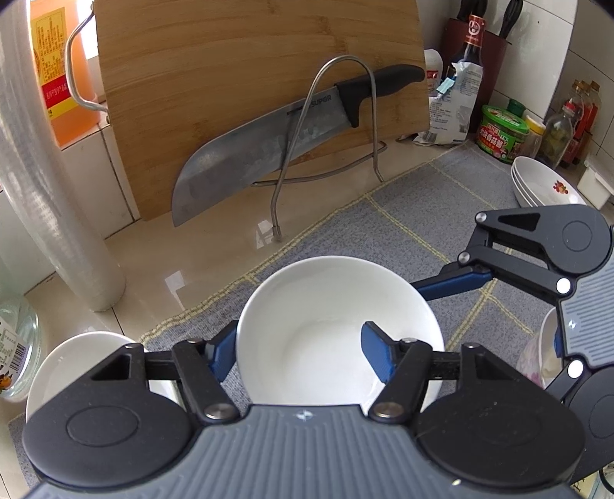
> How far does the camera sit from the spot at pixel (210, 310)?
19.9 cm.
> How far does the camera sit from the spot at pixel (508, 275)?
12.1 cm.
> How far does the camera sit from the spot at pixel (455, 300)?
22.5 cm.
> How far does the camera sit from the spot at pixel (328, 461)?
4.0 cm.
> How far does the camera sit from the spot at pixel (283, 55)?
19.4 cm.
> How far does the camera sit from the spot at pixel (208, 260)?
23.3 cm.
